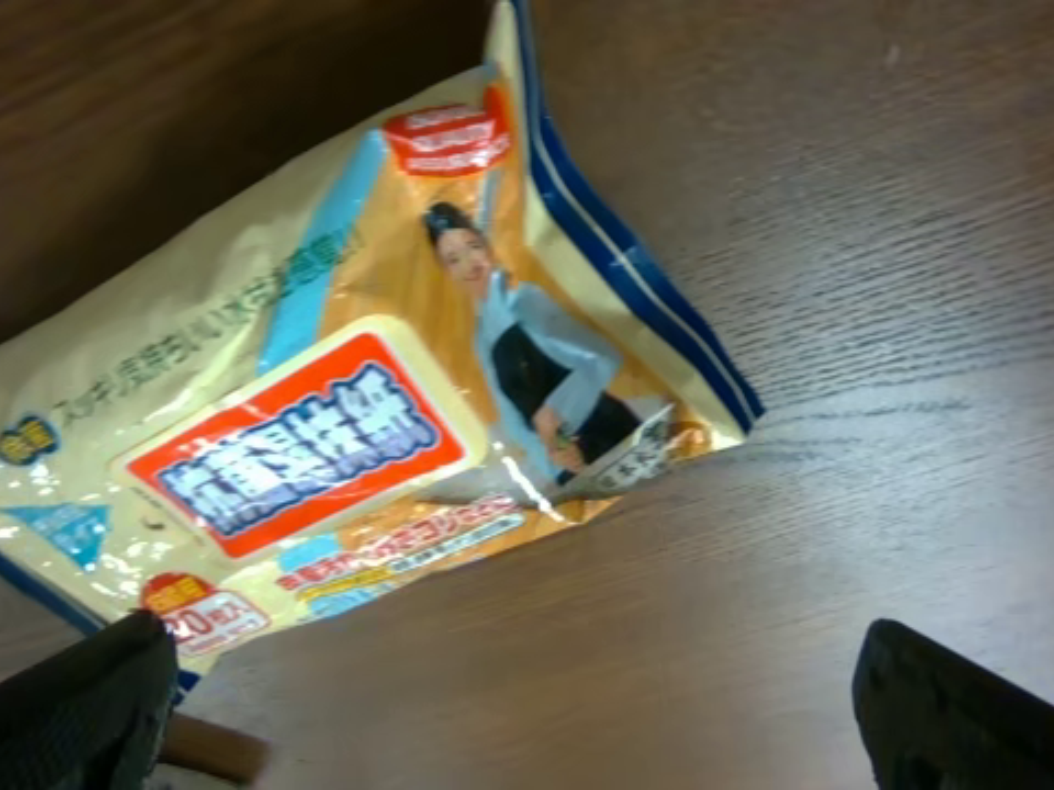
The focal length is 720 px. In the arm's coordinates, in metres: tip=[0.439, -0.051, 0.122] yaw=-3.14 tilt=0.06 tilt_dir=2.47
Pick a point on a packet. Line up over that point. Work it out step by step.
Packet: at (398, 365)
Spot straight below the gripper: (497, 377)
Offset right in the image: about -0.023 m
Offset up in the image: about 0.006 m
Image right, in the arm's axes = (cos(yaw), sin(yaw)) = (cos(-3.14), sin(-3.14)) = (-1.000, -0.002)
Image up, in the arm's axes = (-sin(yaw), cos(yaw)) = (0.002, -1.000)
Move = offset right * image right + offset up * image up = -0.023 * (-1.000, -0.002) + 0.006 * (0.002, -1.000) = (0.023, -0.006) m
Target = tip + move = (0.439, -0.051) + (0.023, -0.006) = (0.462, -0.057) m
Length of the move = sqrt(0.023^2 + (-0.006)^2) = 0.024 m
Already lined up (within 0.02 m)? 0.024 >= 0.02, so no
